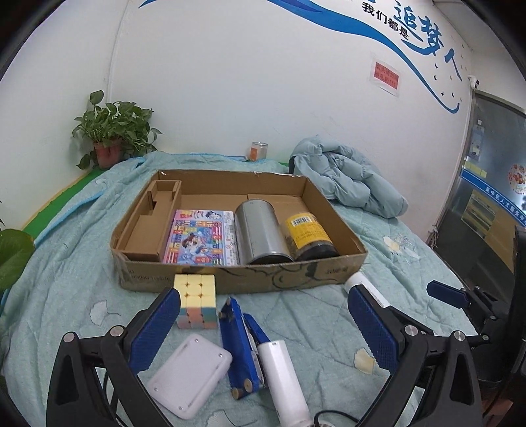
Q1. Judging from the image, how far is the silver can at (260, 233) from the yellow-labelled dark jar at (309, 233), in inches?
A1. 3.7 inches

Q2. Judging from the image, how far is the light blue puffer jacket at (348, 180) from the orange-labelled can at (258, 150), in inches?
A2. 21.4 inches

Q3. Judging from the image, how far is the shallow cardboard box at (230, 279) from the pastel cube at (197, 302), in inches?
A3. 3.1 inches

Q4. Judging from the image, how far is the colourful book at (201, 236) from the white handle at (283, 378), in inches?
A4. 12.0 inches

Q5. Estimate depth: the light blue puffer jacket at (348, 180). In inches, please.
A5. 28.3 inches

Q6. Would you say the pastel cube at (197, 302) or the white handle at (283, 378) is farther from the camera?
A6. the pastel cube

